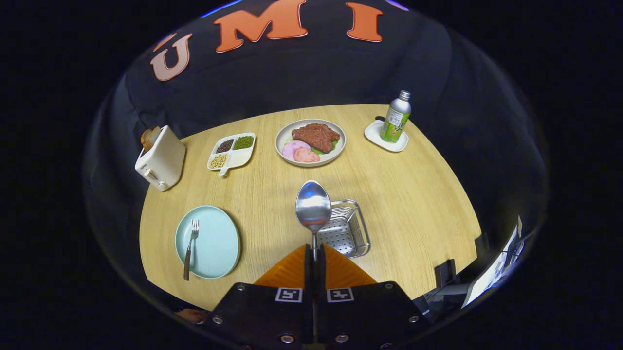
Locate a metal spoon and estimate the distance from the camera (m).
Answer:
[313, 206], 0.162 m

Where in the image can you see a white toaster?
[160, 157]

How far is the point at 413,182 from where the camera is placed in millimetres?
373

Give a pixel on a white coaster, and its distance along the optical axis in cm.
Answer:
[396,147], 44.1 cm

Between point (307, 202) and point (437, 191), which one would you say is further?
point (437, 191)

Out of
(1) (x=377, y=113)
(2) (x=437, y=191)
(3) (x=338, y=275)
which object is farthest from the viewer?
(1) (x=377, y=113)

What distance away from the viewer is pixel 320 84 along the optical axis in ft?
1.849

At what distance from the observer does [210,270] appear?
0.835 ft

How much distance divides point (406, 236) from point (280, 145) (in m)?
0.444

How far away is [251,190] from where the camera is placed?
39.3 cm

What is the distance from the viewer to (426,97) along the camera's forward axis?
0.577m

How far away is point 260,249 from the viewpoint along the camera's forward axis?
0.301 meters

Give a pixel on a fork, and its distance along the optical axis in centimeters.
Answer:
(190, 246), 28.4 centimeters

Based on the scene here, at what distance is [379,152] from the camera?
1.441 feet

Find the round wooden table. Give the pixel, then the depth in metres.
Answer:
[413,194], 0.352 metres

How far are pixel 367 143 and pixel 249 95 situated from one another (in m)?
0.560

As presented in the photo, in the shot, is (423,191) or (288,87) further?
(288,87)

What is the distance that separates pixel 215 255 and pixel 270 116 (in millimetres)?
615

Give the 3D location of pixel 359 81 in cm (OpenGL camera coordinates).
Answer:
(19.8, 50.6, -55.2)

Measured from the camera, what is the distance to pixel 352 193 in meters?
0.370

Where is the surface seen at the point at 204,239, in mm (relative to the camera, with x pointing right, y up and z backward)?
(-277, -169, -303)

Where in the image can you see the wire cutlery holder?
(346, 228)

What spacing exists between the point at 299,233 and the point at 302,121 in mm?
404
